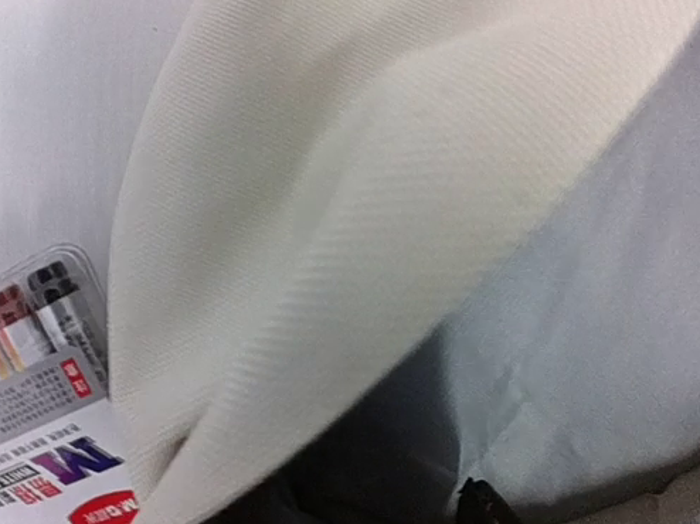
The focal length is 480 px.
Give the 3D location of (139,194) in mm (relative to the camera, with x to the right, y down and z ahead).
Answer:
(-45, -14, 96)

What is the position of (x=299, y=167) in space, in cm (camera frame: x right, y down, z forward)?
(-1.0, -1.9, 9.3)

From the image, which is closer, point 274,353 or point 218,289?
point 274,353

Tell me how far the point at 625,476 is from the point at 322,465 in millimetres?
100

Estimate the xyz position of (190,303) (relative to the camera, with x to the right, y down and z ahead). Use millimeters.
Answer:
(-33, 9, 96)

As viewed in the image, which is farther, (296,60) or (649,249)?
(649,249)

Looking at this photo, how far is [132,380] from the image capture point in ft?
0.304

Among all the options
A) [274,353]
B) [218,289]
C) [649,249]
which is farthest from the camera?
[649,249]

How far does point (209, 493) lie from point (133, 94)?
0.271 ft

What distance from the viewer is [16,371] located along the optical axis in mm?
87

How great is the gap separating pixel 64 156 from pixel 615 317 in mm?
146

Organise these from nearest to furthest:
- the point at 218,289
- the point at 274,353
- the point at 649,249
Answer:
the point at 274,353 → the point at 218,289 → the point at 649,249

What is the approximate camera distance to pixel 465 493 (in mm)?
90

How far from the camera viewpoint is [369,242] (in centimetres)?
7.6

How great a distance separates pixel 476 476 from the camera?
0.382 feet

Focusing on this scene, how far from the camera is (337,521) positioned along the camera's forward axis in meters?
0.106

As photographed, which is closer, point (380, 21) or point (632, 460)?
point (380, 21)

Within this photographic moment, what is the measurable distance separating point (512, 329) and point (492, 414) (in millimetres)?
23

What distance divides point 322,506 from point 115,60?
11.5 centimetres

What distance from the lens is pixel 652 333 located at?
12.5 cm

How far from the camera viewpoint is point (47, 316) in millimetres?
91

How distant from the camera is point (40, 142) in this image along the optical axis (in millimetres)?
91

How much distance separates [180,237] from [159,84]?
0.034 m
